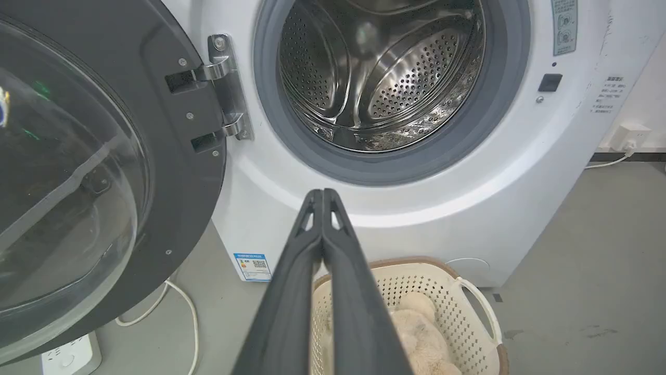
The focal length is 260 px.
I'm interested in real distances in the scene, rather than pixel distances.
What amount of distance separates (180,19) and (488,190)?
0.493 metres

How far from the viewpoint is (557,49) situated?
0.296 meters

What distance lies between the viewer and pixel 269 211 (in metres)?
0.466

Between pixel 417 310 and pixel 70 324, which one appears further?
pixel 417 310

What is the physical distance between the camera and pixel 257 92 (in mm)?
354

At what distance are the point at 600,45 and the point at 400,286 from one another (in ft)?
1.608

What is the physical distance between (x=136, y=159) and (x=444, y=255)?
534 millimetres

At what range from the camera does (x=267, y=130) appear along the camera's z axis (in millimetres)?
389

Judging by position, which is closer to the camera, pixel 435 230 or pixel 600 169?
pixel 435 230

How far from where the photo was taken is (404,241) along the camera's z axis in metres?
0.495

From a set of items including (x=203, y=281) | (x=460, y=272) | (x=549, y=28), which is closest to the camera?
(x=549, y=28)

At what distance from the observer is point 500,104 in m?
0.341

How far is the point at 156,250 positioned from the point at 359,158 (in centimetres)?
35.3

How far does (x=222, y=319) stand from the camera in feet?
1.941

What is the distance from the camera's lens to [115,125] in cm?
25.6

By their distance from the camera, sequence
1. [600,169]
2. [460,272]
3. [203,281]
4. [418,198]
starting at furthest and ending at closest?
[600,169] → [203,281] → [460,272] → [418,198]

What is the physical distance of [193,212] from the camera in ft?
1.168

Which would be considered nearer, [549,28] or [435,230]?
[549,28]

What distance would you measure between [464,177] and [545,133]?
0.123 m

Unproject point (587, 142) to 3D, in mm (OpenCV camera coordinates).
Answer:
(361, -79, 347)

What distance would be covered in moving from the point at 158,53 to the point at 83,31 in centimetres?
6.0

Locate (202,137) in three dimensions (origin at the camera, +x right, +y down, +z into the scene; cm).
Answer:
(-17.1, -8.0, 33.0)

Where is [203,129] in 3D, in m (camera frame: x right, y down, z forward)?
(-0.162, -0.086, 0.316)
